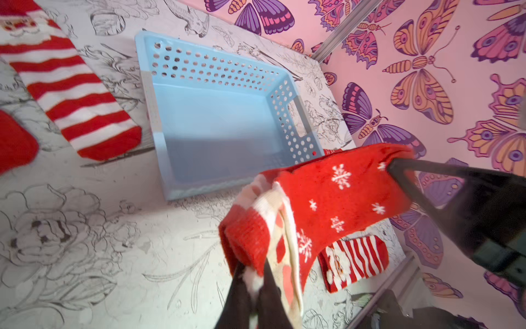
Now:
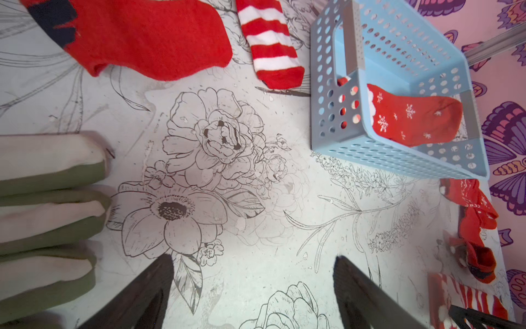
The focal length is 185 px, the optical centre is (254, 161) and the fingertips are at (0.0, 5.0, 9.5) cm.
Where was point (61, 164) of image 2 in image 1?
out of view
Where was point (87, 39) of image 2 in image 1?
out of view
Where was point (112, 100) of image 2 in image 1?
out of view
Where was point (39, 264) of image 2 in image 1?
out of view
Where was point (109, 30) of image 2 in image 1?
out of view
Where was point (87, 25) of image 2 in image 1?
out of view
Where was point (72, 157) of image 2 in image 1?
out of view
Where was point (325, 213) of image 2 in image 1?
[196, 251]
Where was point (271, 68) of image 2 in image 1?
[95, 142]
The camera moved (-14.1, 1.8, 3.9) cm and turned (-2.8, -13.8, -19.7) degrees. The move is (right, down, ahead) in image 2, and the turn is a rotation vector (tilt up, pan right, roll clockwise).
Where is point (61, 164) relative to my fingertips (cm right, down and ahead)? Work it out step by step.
Match in image 1: out of view, so can't triangulate
Depth ≈ 12.7 cm
Right of the camera = (x − centre x) × depth ÷ focal length = (61 − 254) × 12.7 ÷ 185 = -13.2 cm
Down from the camera = (y − centre y) × depth ÷ focal length = (164 − 161) × 12.7 ÷ 185 = 0.2 cm
Offset = (right, down, depth) − fingertips = (-13.2, 0.2, 12.7) − (0.0, 5.0, 9.5) = (-13.2, -4.8, 3.2) cm
Between the fingers? no
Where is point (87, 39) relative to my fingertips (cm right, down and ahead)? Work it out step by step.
Match in image 1: out of view, so can't triangulate
Depth ≈ 13.2 cm
Right of the camera ≈ -11.9 cm
Down from the camera ≈ -8.2 cm
Offset = (right, down, depth) − fingertips = (-11.9, -8.2, 13.2) − (0.0, 5.0, 9.5) = (-11.9, -13.2, 3.7) cm
Between the fingers? no
